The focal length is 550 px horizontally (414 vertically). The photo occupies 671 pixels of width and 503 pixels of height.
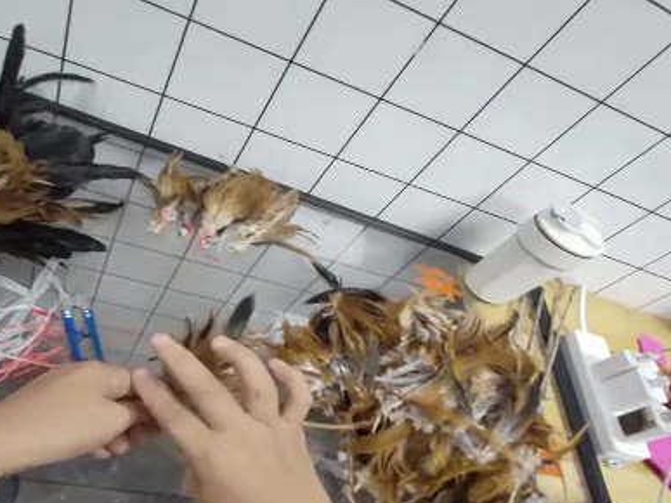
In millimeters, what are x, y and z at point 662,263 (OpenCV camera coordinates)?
(479, 27, 815)

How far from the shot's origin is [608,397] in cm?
59.8

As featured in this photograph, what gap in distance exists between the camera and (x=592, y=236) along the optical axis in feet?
2.037

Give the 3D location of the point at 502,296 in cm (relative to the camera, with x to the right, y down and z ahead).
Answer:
(20.3, 7.4, 67.0)

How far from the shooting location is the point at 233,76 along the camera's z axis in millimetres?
578

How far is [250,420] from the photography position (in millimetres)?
298

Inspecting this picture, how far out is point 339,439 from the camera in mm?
413

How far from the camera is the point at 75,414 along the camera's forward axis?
264 mm

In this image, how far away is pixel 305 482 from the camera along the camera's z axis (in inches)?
11.60

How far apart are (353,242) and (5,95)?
1.468 ft

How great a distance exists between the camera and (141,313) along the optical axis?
0.925 m

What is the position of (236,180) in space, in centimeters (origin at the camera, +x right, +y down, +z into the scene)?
(-9.9, -9.1, 56.3)

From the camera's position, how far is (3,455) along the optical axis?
0.236 meters
